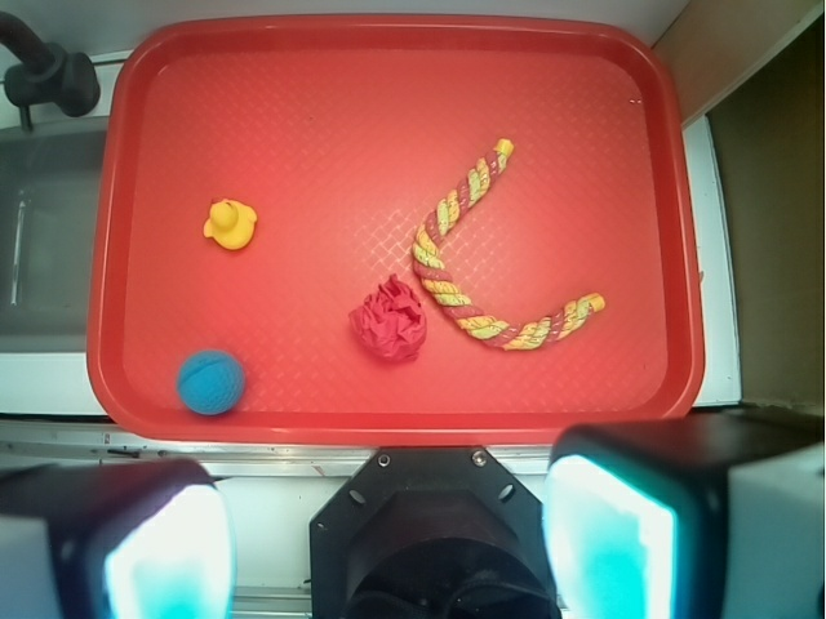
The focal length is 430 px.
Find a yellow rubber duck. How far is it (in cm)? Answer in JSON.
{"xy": [229, 223], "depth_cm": 27.3}
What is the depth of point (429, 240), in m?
0.28
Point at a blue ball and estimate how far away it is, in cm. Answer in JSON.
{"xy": [211, 382], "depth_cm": 24.7}
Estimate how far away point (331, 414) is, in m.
0.28
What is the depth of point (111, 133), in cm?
28.5
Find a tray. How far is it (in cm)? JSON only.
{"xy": [386, 53], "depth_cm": 30.2}
